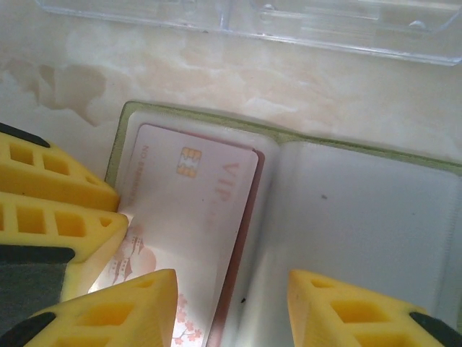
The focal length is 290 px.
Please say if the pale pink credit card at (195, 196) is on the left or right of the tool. The answer is left.
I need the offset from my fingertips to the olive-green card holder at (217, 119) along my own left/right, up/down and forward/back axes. 0.6 cm left, 4.0 cm up and 5.7 cm forward in the gripper frame.
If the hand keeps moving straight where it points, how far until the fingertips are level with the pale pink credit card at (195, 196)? 3.3 cm forward.
